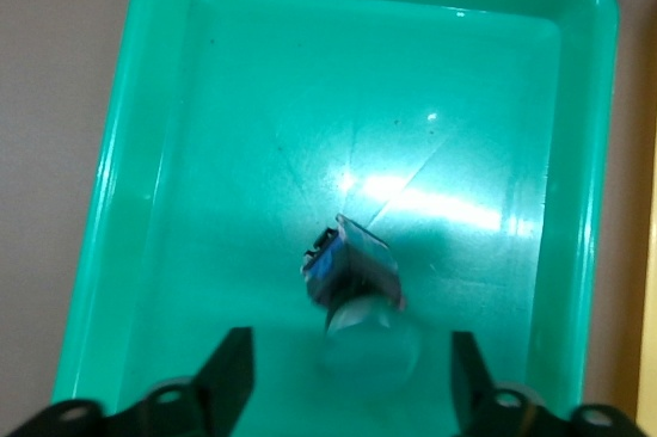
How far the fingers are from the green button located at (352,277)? 3.9 cm
